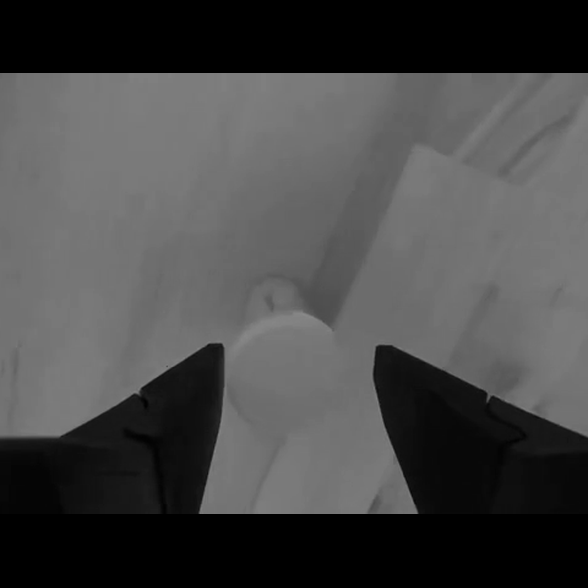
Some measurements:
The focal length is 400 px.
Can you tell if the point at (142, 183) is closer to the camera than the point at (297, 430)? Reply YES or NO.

NO

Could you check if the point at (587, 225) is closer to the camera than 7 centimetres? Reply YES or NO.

NO

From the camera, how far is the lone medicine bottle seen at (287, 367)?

8.5 centimetres

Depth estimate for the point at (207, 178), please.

13.3 centimetres

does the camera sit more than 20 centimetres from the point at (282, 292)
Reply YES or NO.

NO

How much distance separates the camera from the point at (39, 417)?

15.0 centimetres

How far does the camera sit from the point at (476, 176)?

14.1 centimetres

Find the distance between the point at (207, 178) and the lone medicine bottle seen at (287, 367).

7.8 centimetres

